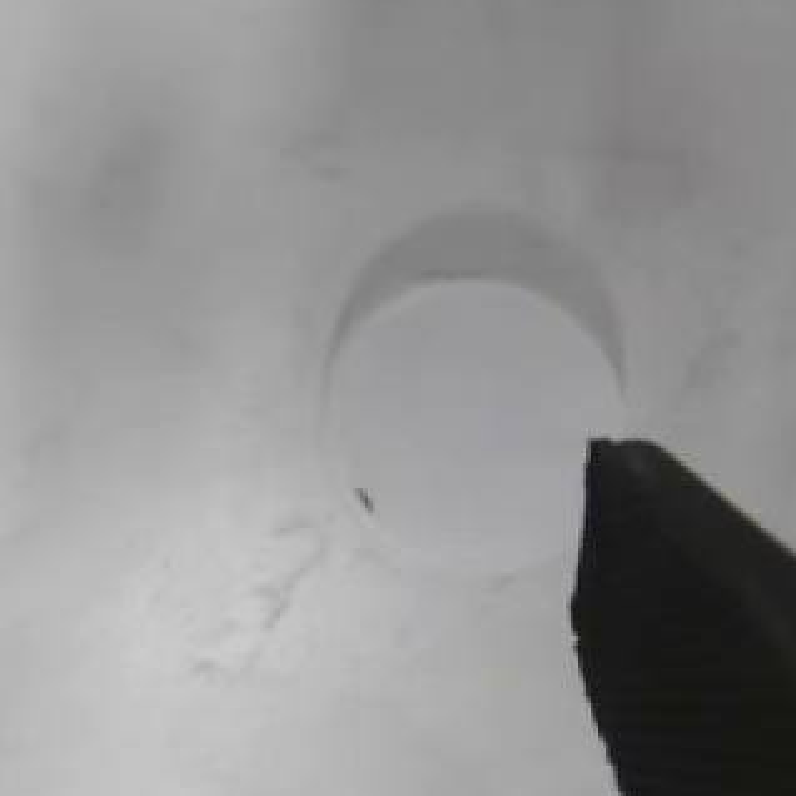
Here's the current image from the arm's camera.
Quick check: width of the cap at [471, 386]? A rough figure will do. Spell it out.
four centimetres
